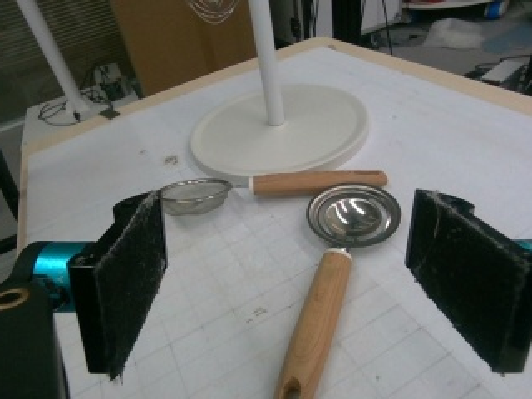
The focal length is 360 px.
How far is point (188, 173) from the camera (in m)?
0.397
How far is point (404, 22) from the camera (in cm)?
241.8
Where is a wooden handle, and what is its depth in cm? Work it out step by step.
Pixel: (311, 339)
Opposite edges: (298, 320), (333, 331)
Span in pixels = √((333 − 298)² + (331 − 320)²) = 37 px
Actual span ≈ 2.1 cm
Distance = focal length × actual span ÷ span in pixels = 360 × 2.1 ÷ 37 = 20.4 cm
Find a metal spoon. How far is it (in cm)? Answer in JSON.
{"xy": [353, 213], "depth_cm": 28.6}
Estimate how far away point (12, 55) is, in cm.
241.1
